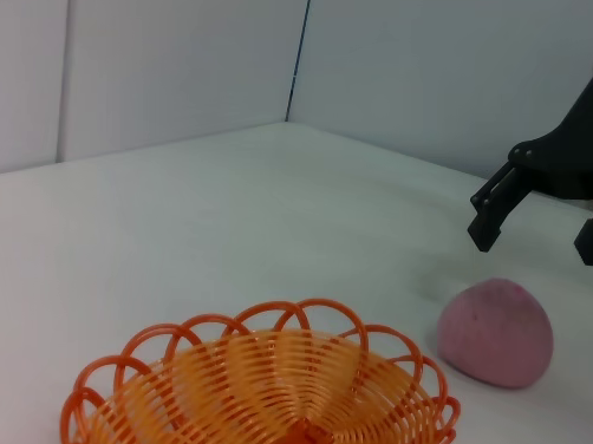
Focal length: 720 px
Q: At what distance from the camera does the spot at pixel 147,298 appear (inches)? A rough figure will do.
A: 16
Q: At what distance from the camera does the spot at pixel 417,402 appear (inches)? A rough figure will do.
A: 12
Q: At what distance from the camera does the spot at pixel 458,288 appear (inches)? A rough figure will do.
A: 19
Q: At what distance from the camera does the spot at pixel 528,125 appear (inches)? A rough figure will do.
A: 30
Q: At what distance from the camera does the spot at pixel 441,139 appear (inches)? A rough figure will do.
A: 31
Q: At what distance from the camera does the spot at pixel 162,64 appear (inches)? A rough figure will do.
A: 25
